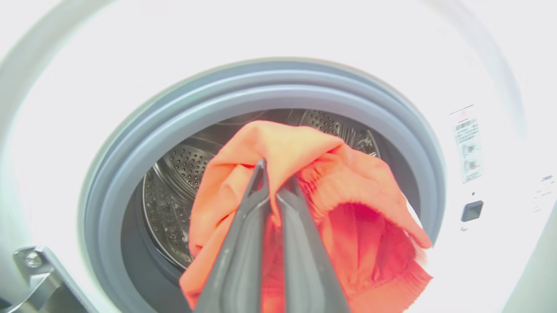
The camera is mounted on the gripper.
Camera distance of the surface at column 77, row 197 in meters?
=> 0.163
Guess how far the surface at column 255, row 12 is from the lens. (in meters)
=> 0.131
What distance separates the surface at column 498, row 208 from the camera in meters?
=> 0.221
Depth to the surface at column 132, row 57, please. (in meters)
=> 0.133
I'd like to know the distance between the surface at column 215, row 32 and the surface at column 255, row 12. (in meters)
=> 0.028
